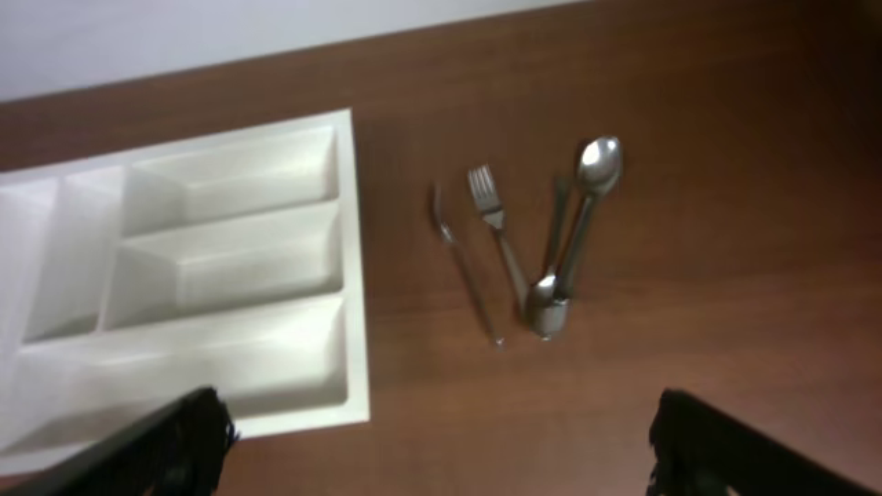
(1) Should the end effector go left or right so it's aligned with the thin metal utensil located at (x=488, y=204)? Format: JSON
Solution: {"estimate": "right"}
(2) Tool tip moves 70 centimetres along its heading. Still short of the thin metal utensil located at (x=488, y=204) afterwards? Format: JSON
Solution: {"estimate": false}
